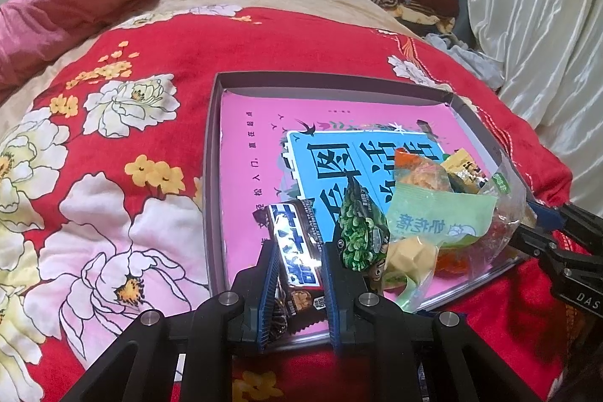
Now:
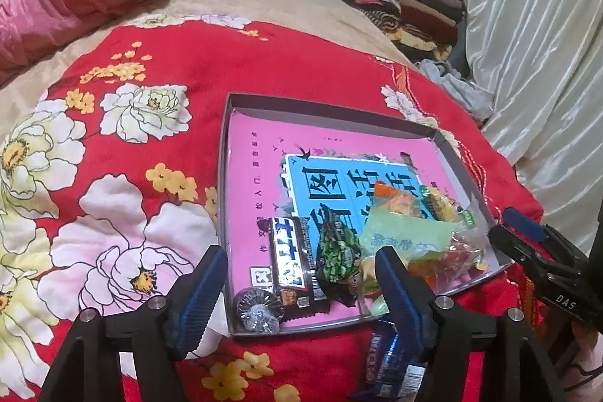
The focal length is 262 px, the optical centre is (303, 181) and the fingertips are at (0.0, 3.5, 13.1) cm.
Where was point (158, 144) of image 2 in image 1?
[140, 135]
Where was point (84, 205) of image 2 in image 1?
[64, 211]
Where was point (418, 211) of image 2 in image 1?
[447, 183]
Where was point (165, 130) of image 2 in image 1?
[149, 120]
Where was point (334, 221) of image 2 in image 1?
[360, 193]
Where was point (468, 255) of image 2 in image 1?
[506, 228]
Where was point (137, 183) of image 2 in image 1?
[116, 180]
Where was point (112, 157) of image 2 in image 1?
[93, 156]
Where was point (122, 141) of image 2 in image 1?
[103, 137]
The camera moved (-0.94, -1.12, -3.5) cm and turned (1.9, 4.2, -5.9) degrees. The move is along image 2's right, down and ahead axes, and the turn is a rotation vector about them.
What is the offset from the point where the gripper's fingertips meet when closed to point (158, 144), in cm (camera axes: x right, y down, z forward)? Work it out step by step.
Same point in image 1: (140, 135)
Lens distortion: too large to triangulate
Estimated depth: about 19.6 cm
Right of the camera: about -12.3 cm
Down from the camera: about -3.1 cm
Offset = (right, down, depth) - fingertips = (-12.3, -3.1, 19.6) - (0.0, 3.5, 13.1) = (-12.3, -6.6, 6.5) cm
Between the fingers? no
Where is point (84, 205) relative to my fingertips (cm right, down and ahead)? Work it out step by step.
Same point in image 1: (64, 211)
Lens distortion: too large to triangulate
Estimated depth: about 14.5 cm
Right of the camera: about -16.5 cm
Down from the camera: about 1.8 cm
Offset = (right, down, depth) - fingertips = (-16.5, 1.8, 14.5) - (0.0, 3.5, 13.1) = (-16.5, -1.7, 1.4) cm
Between the fingers? no
